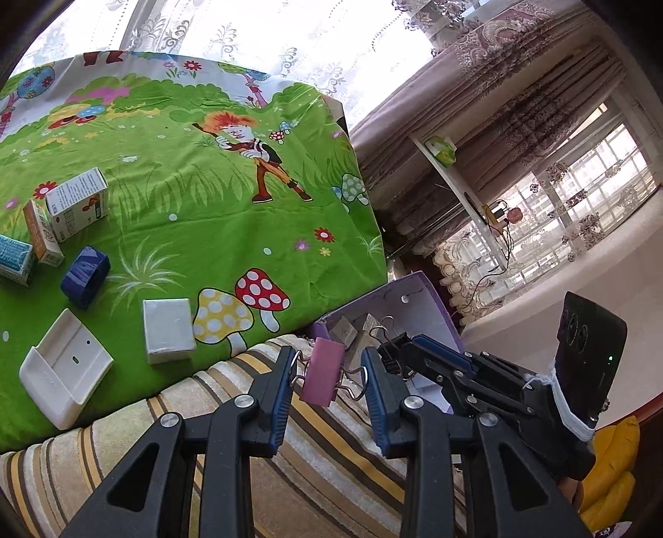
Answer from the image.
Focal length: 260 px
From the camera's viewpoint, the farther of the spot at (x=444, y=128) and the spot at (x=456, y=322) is the spot at (x=456, y=322).
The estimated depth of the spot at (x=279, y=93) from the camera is 44.8 cm.
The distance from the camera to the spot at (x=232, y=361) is 19.3 cm.
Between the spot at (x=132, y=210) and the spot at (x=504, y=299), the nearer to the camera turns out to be the spot at (x=132, y=210).
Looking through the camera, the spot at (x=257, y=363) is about 19.5 cm away.
